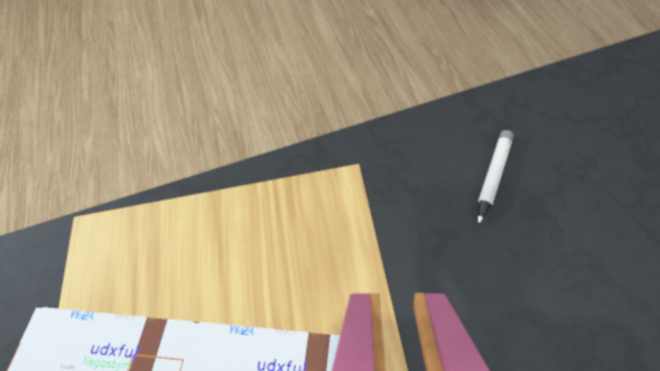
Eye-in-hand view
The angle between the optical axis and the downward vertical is 26°.
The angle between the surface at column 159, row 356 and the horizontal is 0°.
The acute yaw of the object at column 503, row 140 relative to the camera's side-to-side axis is 63°.
